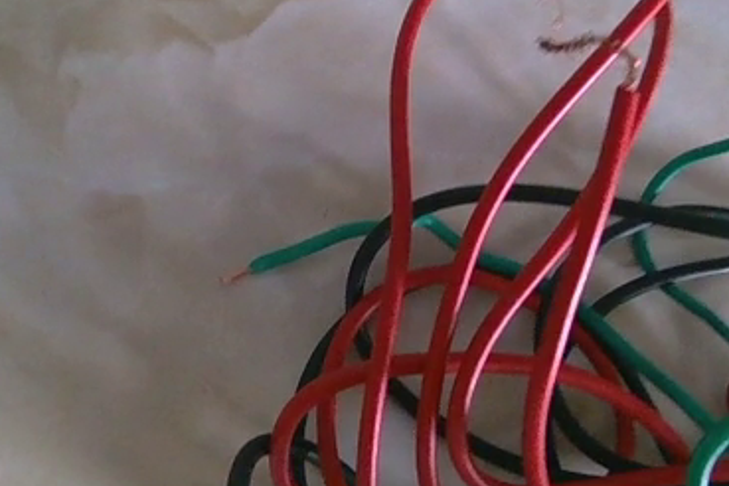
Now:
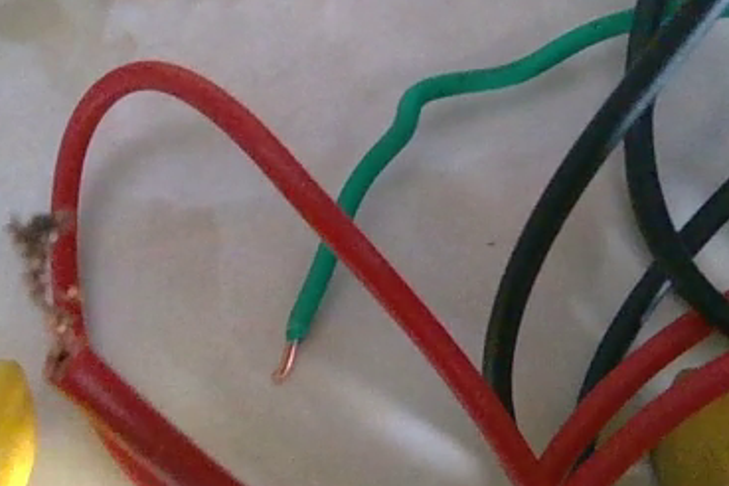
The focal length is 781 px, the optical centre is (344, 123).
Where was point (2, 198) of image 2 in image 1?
out of view
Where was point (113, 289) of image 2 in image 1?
[67, 252]
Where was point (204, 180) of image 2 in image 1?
[133, 176]
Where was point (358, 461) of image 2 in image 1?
[244, 358]
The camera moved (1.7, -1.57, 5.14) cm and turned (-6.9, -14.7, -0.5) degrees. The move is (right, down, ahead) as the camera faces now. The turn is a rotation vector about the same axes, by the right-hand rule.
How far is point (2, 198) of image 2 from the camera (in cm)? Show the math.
Same point in image 1: out of view, so can't triangulate
Estimated depth ≈ 10.2 cm
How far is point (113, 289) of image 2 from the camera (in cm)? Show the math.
Same point in image 1: (67, 252)
Lens distortion: small
Corrected for the turn = (67, 252) rotated by (6.9, 14.7, 0.5) degrees = (280, 151)
Disparity in x = 280 - 113 = 167 px
Pixels from centre = 280 - 344 = -64 px
Depth = (focal length × move right - pixels from centre × move ahead) / disparity = (781 × 1.7 - (-64) × 5.14) / 167 = (1327.7 - (-328.96)) / 167 = 1656.66 / 167 = 9.9 cm
